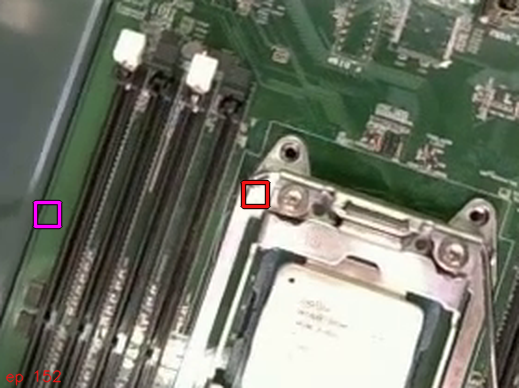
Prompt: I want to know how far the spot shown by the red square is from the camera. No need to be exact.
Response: The spot shown by the red square sits 209 mm from the camera.

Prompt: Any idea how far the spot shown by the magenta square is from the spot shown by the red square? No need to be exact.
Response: Straight-line distance, the spot shown by the magenta square to the spot shown by the red square: 61 mm.

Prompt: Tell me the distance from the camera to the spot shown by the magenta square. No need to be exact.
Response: The distance from the camera to the spot shown by the magenta square comes out to 214 mm.

